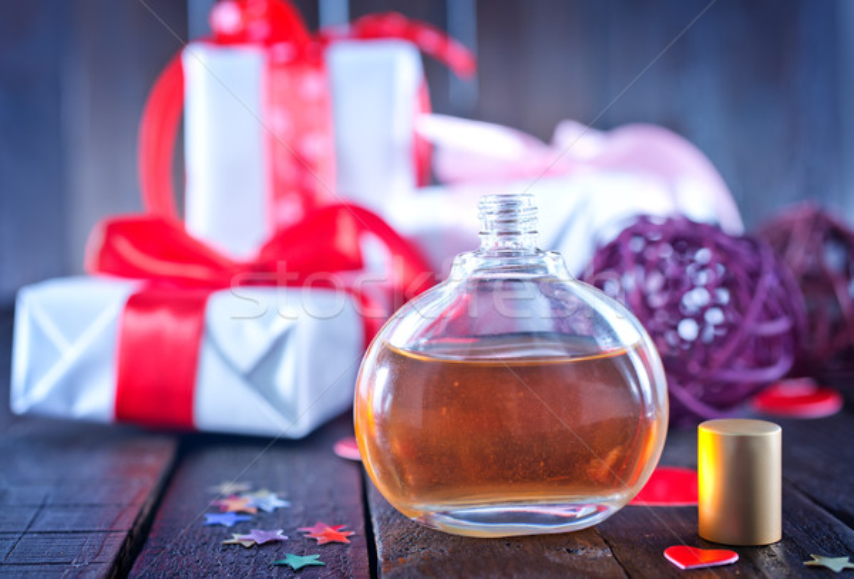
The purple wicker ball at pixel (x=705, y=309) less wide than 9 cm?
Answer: yes
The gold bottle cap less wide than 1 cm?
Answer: no
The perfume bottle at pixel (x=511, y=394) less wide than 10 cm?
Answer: yes
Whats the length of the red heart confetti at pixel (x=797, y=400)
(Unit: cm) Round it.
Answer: Probably 3 cm.
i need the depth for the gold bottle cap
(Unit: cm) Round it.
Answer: I'd say 34 cm.
